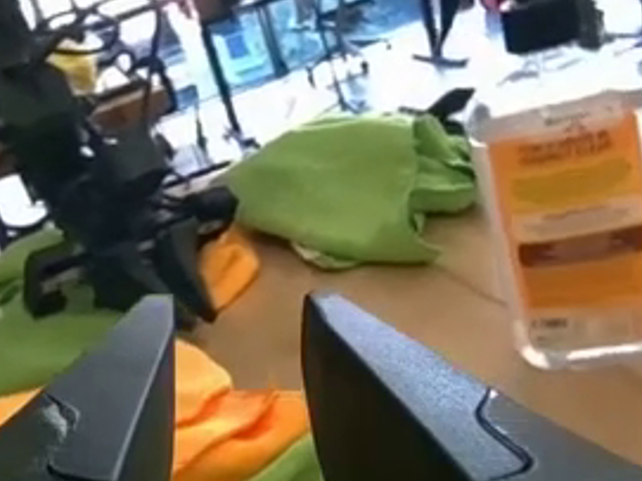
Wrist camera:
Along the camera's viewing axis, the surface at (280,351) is 50.2 cm out.
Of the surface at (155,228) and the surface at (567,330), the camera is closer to the surface at (567,330).
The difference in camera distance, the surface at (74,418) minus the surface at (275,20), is -435.1 cm.
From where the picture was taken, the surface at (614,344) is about 41.0 cm away.
